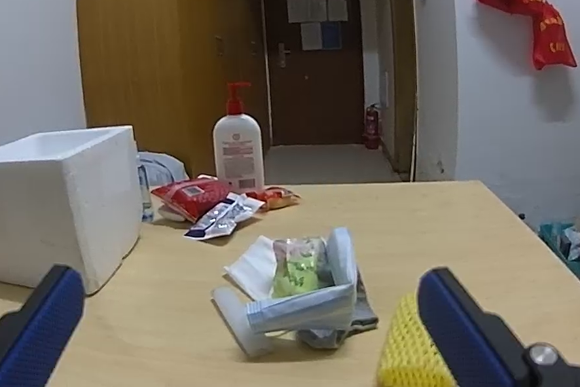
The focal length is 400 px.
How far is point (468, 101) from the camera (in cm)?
156.8
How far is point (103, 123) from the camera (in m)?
2.055
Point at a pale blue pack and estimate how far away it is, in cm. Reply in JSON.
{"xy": [315, 308], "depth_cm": 29.7}
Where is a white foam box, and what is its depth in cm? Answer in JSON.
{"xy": [53, 206], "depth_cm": 38.4}
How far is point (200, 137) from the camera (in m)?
2.184
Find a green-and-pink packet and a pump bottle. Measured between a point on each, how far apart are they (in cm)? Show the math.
Green-and-pink packet: pixel (300, 266), depth ~ 37.4 cm
Pump bottle: pixel (239, 147), depth ~ 67.6 cm
Gap in the image plane ~ 13.6 cm
Depth gap = 67.6 - 37.4 = 30.2 cm
Distance = sqrt(gap in the image plane**2 + depth gap**2) = sqrt(13.6**2 + 30.2**2) = 33.1 cm
